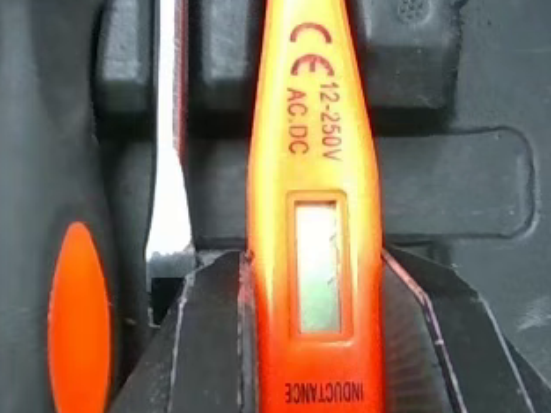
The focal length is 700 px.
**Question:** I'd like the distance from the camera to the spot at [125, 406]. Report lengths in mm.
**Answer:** The spot at [125, 406] sits 66 mm from the camera.

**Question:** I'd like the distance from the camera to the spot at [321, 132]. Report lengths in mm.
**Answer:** The spot at [321, 132] sits 92 mm from the camera.

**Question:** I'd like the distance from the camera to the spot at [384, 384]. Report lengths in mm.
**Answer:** The spot at [384, 384] sits 87 mm from the camera.

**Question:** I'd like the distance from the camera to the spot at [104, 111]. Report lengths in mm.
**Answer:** The spot at [104, 111] sits 104 mm from the camera.

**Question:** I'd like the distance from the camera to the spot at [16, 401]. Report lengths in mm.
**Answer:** The spot at [16, 401] sits 87 mm from the camera.

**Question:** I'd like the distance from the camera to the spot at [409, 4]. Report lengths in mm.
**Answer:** The spot at [409, 4] sits 100 mm from the camera.

